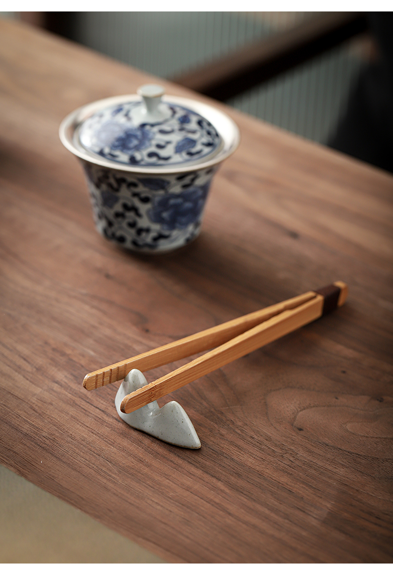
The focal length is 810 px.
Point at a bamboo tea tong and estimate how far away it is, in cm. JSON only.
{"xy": [219, 345], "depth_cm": 42.7}
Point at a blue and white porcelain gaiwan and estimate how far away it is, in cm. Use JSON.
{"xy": [149, 165], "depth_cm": 44.9}
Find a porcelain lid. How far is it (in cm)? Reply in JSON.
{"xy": [149, 132], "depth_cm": 45.6}
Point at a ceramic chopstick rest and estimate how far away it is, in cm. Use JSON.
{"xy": [157, 417], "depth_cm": 38.4}
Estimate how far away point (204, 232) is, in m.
0.524
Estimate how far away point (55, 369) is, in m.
0.413
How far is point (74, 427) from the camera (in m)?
0.385
